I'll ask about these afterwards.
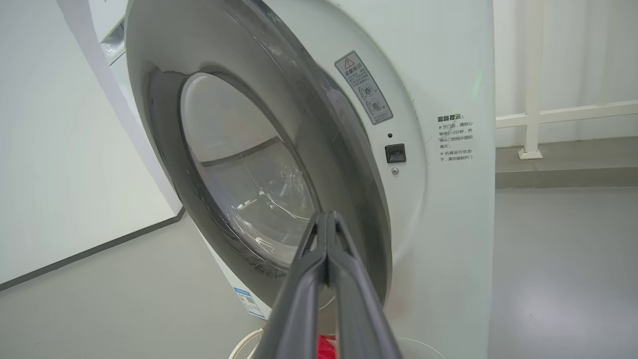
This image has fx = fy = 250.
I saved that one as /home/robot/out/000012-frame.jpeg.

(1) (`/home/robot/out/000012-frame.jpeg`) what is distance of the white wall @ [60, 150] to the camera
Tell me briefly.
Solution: That's 1.317 m.
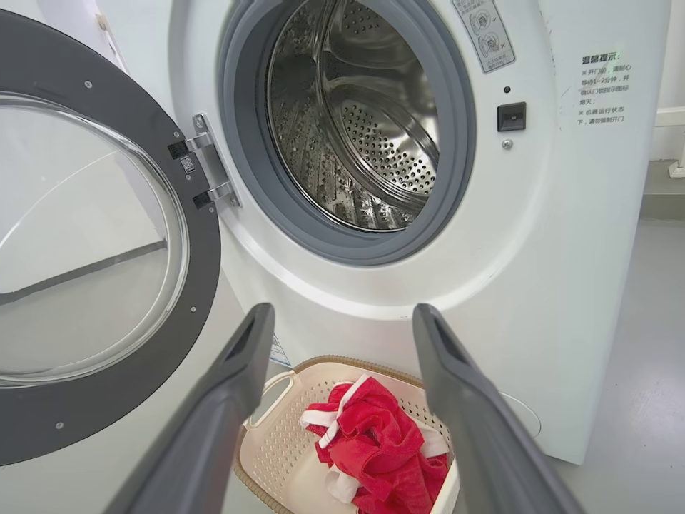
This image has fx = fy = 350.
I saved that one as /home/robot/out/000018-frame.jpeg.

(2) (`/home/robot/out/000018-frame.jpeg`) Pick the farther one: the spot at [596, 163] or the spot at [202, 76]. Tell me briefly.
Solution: The farther one is the spot at [202, 76].
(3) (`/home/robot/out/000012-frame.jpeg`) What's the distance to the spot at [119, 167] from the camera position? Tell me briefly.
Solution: 1.489 m.
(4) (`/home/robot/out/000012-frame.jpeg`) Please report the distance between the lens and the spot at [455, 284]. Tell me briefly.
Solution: Around 0.300 m.
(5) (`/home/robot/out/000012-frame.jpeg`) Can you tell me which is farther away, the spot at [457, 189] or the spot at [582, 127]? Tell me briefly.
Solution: It's the spot at [582, 127].
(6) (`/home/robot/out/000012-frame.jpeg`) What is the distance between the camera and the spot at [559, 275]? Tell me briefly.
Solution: Roughly 0.531 m from the viewpoint.
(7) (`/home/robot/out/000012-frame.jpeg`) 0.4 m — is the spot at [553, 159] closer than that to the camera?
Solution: no
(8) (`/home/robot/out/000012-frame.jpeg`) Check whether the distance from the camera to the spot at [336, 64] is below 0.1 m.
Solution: no
